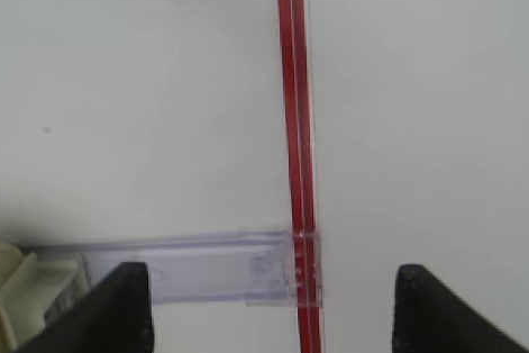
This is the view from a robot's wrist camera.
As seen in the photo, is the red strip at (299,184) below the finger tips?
no

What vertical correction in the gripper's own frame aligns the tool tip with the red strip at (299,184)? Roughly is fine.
down: 1 in

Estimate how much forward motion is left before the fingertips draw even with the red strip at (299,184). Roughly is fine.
about 5 in

